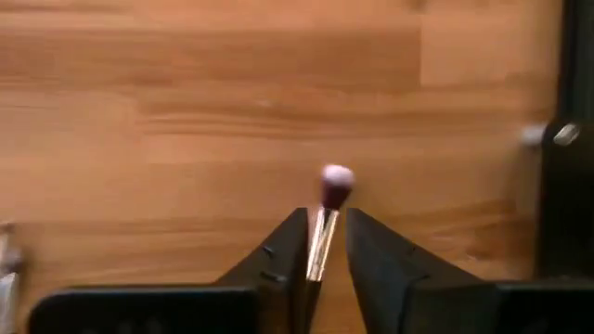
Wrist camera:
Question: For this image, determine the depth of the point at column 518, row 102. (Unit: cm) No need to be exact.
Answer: It's 19 cm away.

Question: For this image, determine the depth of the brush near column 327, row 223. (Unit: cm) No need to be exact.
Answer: It's 19 cm away.

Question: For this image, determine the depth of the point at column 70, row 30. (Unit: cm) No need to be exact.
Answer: It's 17 cm away.

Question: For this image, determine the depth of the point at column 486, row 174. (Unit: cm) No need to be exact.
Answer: It's 19 cm away.

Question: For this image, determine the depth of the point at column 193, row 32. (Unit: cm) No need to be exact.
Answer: It's 17 cm away.

